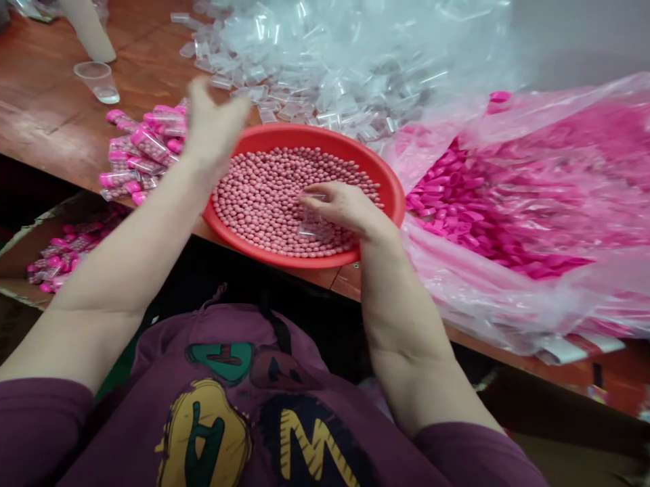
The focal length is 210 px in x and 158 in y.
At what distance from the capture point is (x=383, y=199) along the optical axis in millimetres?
416

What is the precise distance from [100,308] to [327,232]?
1.115 feet

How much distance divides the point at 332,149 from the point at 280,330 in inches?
17.06

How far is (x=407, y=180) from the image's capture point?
502mm

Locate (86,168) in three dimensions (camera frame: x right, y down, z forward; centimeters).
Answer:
(-45.8, -20.2, 28.6)

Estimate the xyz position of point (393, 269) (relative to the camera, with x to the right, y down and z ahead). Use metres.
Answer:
(0.073, 0.040, 0.303)

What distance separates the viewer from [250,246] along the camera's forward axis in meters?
0.285

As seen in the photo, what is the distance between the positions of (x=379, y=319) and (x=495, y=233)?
431 millimetres

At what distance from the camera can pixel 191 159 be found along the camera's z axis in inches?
6.41

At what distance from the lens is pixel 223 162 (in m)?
0.194

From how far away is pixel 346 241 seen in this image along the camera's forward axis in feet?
1.250

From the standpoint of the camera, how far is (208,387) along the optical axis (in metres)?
0.169

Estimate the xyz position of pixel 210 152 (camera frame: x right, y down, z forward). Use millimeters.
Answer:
(-100, -110, 169)

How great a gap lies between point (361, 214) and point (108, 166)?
48.9 cm

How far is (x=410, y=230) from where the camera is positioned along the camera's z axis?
0.503 metres

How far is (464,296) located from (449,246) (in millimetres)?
121

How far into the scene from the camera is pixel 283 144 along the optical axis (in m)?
0.395
